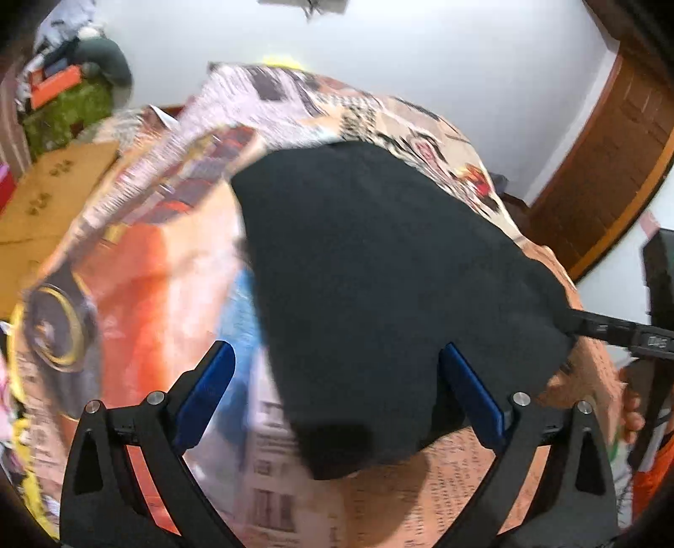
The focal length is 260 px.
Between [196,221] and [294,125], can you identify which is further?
[294,125]

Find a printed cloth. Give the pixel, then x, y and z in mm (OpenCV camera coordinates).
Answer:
(453, 474), at (88, 157, 138)

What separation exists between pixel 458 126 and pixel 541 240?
1138 millimetres

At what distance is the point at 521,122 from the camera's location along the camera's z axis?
120.3 centimetres

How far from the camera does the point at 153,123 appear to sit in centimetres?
55.3

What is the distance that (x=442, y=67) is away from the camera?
983 mm

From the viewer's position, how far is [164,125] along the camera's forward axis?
57.0 cm

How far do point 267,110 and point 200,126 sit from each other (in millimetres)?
130

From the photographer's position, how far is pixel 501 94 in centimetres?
106.7

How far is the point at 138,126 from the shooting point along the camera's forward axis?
20.90 inches

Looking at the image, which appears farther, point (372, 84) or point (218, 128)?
point (372, 84)

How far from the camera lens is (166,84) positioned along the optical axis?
0.861m

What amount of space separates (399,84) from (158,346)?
4.852ft

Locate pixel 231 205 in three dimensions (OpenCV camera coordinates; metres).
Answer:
(-0.127, -0.078, 0.283)

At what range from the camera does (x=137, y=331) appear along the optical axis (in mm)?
160

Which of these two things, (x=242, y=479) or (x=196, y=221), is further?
(x=196, y=221)

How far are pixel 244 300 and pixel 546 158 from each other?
2.315 m

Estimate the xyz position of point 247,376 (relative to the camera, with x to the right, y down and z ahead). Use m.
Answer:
(-0.061, 0.071, 0.157)
